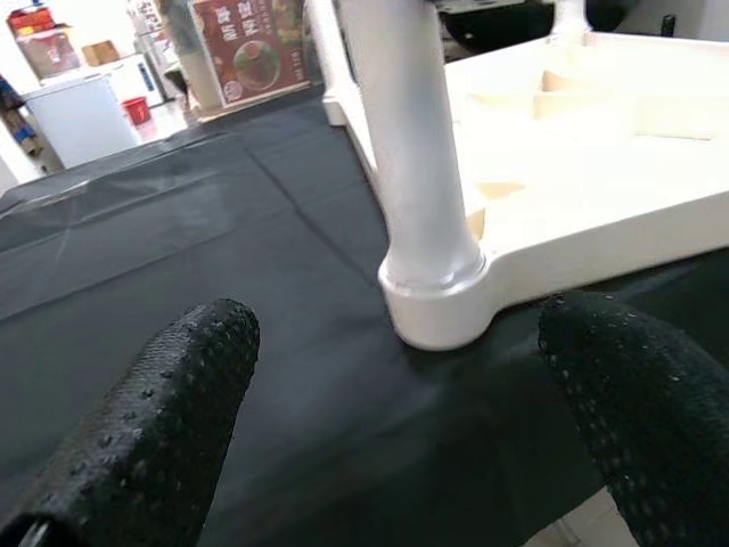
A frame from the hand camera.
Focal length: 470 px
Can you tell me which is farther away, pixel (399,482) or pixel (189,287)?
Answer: Pixel (189,287)
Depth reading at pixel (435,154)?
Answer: 15.9 cm
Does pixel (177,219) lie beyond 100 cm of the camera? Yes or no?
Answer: No
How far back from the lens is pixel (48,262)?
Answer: 40.8 cm
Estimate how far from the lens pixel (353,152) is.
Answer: 46.4 cm
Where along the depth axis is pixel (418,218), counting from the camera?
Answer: 17.2 cm
